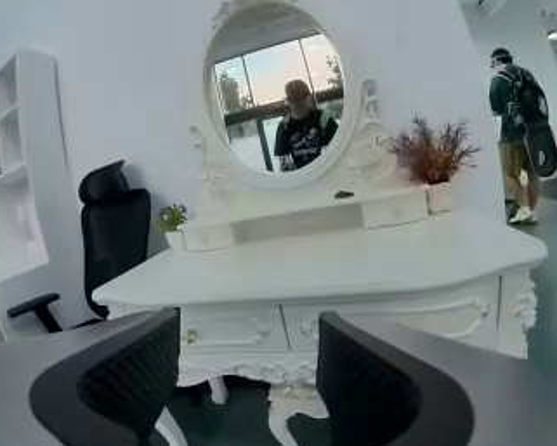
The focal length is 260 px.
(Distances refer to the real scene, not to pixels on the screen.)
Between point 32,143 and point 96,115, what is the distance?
0.389 meters

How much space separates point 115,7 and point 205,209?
1.089 m

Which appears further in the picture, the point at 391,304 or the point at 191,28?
the point at 191,28

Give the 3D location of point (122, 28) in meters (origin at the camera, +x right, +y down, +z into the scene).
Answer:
(-0.707, -0.875, 0.877)

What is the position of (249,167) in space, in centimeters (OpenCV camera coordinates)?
(-9.4, -17.8, 82.5)

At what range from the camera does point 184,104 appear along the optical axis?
90.2cm

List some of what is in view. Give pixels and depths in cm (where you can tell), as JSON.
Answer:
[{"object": "oval mirror", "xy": [278, 87]}, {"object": "drawers", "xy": [399, 314], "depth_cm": 42.6}]

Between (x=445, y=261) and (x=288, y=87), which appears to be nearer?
(x=445, y=261)

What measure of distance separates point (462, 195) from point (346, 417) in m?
0.823

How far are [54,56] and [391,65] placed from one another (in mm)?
1754

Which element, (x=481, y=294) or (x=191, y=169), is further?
(x=191, y=169)

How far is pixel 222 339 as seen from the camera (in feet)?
1.724

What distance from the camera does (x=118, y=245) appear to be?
0.984 metres

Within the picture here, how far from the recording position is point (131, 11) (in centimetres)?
84.2

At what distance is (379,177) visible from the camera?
2.474ft

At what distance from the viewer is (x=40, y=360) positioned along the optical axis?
4.2 cm

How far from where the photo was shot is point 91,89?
3.306ft

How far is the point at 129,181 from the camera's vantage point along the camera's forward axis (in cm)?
106.9
